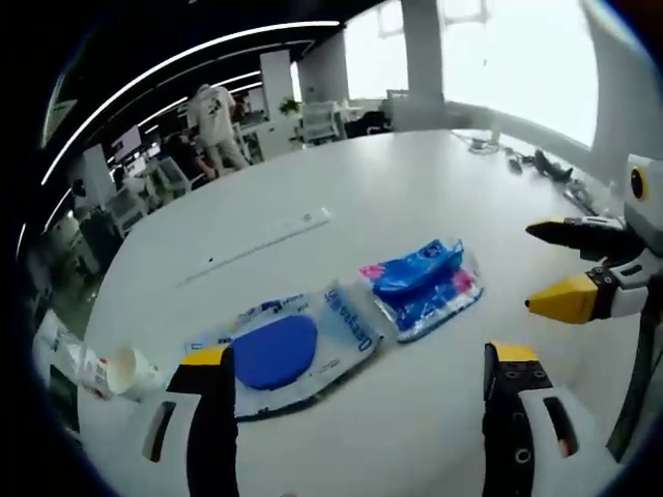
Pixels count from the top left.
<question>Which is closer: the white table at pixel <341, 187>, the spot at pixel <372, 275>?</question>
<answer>The spot at pixel <372, 275></answer>
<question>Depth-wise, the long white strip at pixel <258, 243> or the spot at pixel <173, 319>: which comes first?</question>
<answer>The spot at pixel <173, 319></answer>
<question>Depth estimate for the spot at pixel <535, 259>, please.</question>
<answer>Roughly 0.271 metres</answer>
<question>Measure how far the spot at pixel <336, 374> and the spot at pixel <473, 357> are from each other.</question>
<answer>Roughly 0.140 metres</answer>
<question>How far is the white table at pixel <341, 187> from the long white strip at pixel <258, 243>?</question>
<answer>Roughly 0.236 metres</answer>
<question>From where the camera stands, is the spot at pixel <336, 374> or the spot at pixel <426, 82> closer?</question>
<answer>The spot at pixel <336, 374></answer>
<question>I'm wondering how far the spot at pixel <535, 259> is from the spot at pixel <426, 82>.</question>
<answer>Roughly 2.764 metres</answer>
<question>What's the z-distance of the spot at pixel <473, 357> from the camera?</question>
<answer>Roughly 0.185 metres</answer>
